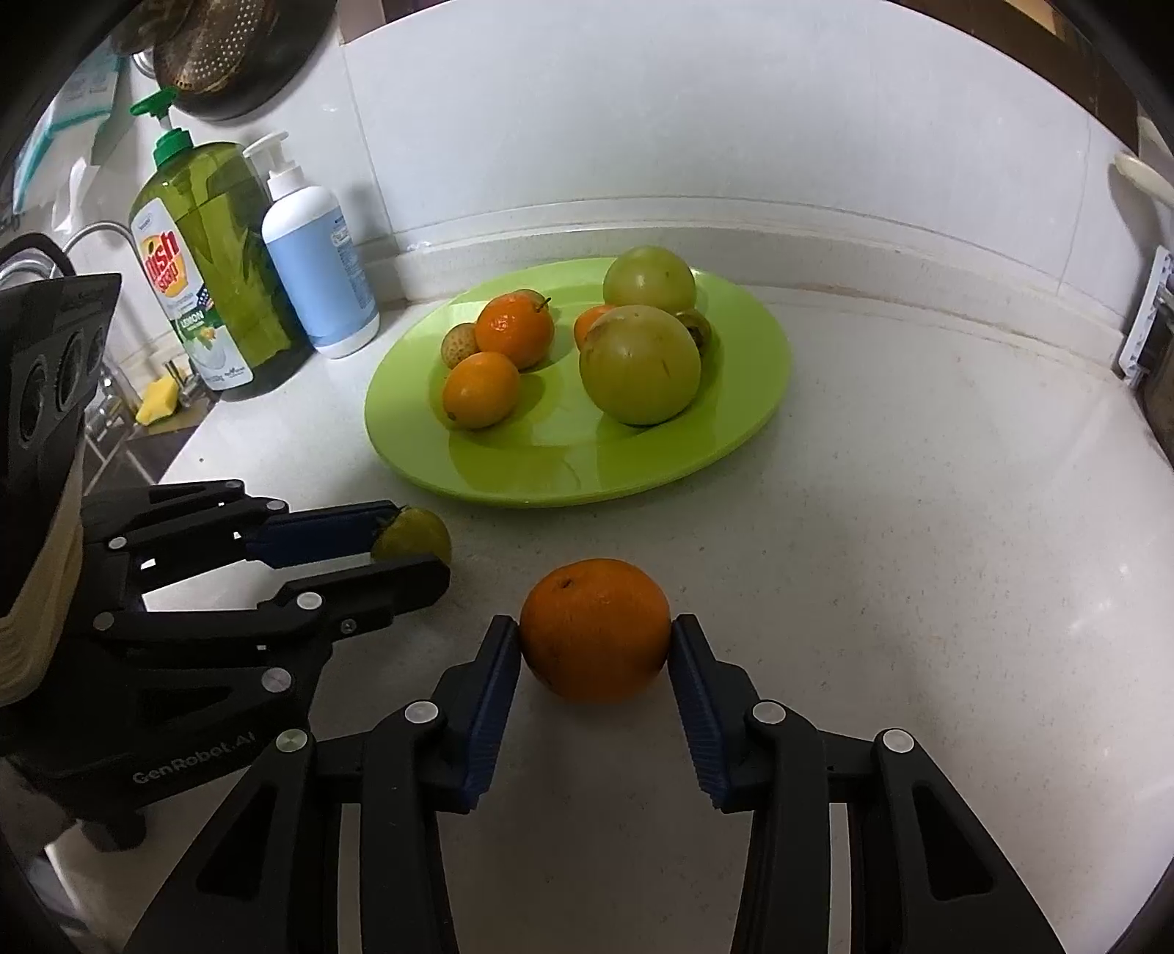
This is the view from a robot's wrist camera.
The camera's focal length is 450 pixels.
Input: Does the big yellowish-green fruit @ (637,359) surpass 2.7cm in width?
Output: Yes.
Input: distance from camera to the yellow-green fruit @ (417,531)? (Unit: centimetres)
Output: 13.9
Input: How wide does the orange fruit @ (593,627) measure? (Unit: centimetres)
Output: 3.9
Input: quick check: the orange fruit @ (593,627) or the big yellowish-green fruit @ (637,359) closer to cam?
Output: orange fruit
